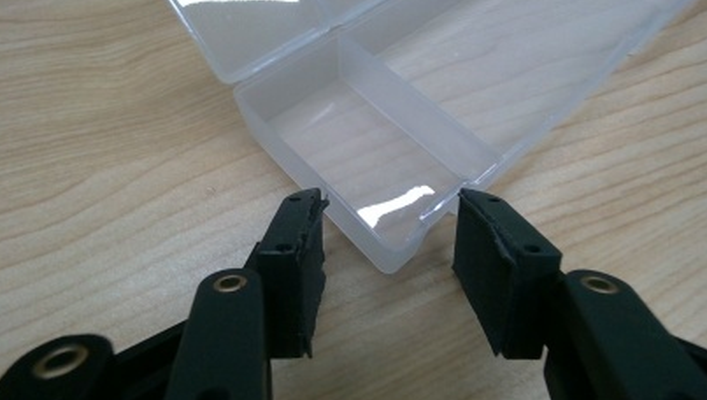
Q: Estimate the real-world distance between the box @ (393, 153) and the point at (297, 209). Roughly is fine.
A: 5 centimetres.
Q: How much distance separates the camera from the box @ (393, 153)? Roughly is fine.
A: 13 centimetres.
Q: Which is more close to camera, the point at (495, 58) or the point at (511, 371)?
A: The point at (511, 371).
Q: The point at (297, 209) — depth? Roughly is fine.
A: 8 centimetres.
